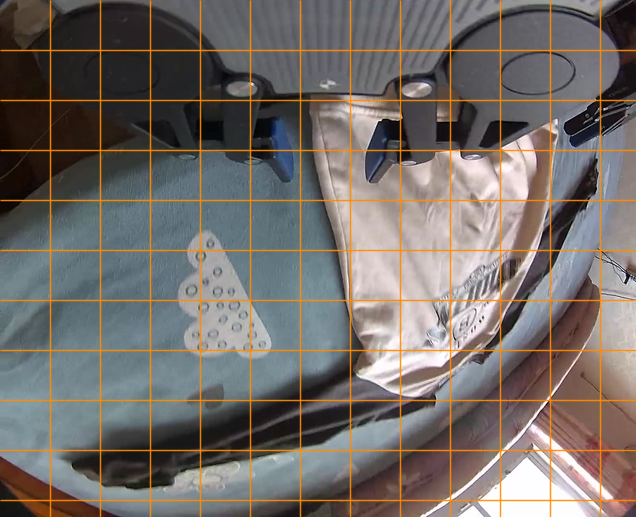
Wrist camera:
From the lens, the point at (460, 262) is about 0.34 m away.
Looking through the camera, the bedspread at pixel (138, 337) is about 0.19 m away.
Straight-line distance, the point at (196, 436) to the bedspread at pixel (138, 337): 0.16 m.
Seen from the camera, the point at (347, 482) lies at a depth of 0.62 m.
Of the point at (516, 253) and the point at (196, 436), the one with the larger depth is the point at (516, 253).
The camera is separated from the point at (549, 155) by 0.33 m.
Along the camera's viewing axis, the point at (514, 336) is 0.66 m out.
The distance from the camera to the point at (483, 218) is 0.32 m.
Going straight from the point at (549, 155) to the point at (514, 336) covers 0.54 m.
